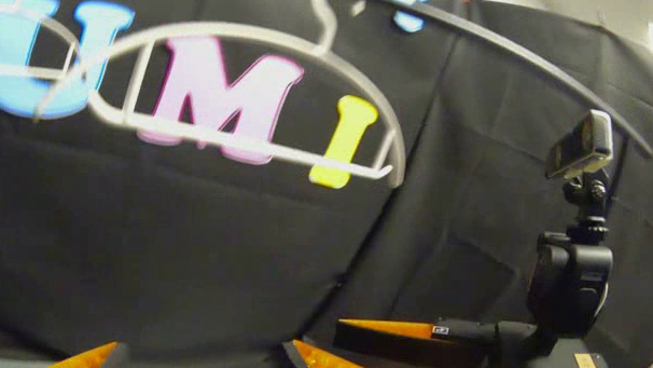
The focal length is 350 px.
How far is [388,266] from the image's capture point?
30.57 inches

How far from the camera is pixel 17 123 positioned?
1.186 feet

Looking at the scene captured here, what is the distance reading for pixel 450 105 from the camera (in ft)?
2.310

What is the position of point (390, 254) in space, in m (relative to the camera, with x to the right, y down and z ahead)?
(0.153, 0.175, 0.768)

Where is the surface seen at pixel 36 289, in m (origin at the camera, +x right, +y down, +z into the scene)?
(-0.568, 0.256, 0.484)

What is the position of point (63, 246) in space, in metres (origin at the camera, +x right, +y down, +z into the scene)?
(-0.460, 0.132, 0.473)

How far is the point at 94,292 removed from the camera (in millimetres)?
540

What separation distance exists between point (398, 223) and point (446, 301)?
0.323 metres

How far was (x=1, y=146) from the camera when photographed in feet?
1.171

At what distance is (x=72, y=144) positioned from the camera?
0.418 metres

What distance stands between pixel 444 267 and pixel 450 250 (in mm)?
51

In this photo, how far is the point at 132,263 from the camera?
0.544 meters

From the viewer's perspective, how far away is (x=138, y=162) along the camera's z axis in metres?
0.474

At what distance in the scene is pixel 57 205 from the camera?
1.453 ft

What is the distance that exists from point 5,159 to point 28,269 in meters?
0.270
